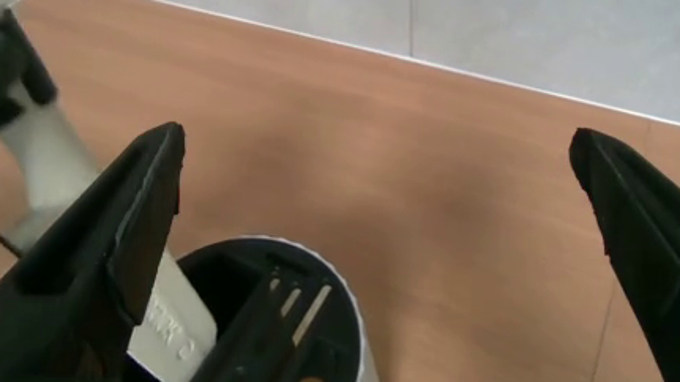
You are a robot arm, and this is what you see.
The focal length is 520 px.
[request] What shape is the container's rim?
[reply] Round
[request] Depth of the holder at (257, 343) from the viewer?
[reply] Close to 0.283 m.
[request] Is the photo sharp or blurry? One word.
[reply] Blurry
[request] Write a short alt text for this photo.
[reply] Dark gripper fingers over a wood-look surface, near a round container holding a pale object and a black one with slots.
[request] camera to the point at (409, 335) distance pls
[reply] 0.484 m.
